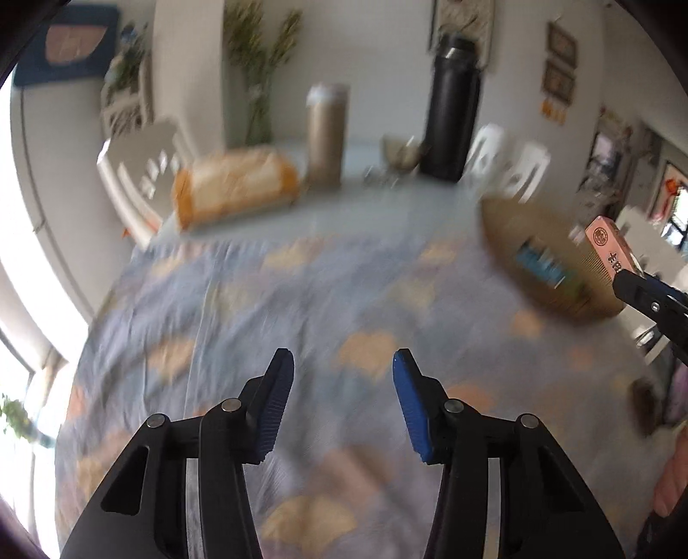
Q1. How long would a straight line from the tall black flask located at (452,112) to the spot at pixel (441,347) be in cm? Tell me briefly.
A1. About 52cm apart.

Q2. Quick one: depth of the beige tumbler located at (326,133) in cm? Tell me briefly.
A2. Around 39cm.

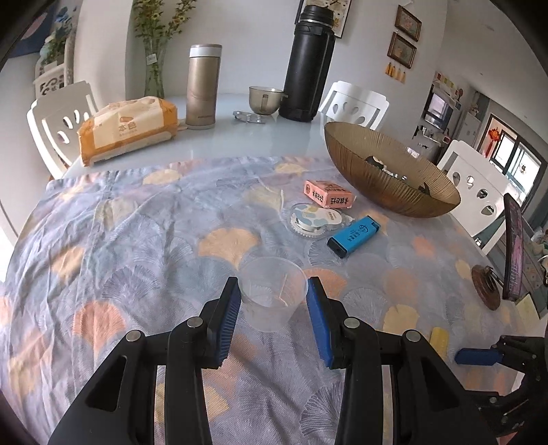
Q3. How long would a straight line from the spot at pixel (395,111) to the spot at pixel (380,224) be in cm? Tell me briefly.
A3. About 141cm apart.

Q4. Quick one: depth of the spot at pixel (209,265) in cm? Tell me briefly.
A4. Around 17cm.

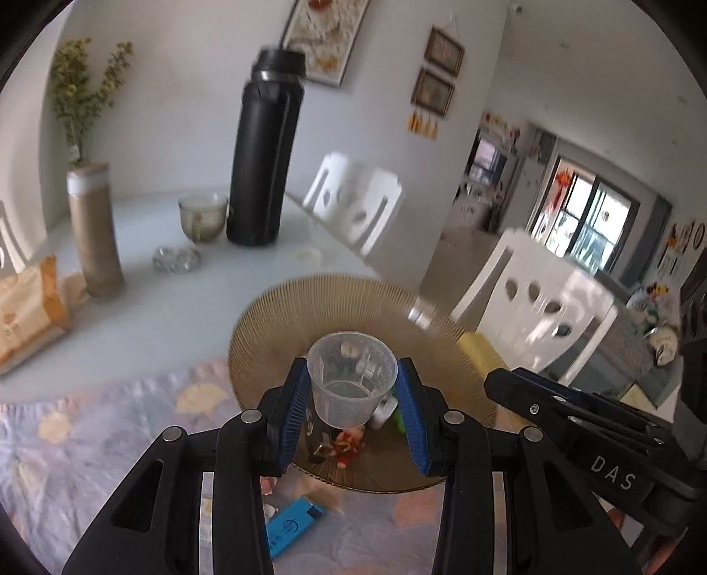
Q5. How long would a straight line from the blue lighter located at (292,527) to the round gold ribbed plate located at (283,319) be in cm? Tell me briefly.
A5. About 21cm apart.

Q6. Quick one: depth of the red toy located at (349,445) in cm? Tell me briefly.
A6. Around 21cm.

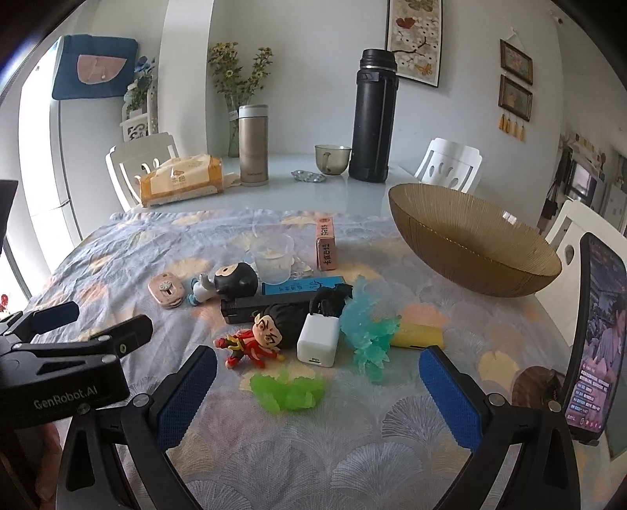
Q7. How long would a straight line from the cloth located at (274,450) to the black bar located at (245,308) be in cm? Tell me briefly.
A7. About 11cm apart.

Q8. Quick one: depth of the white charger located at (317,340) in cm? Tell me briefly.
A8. Around 16cm.

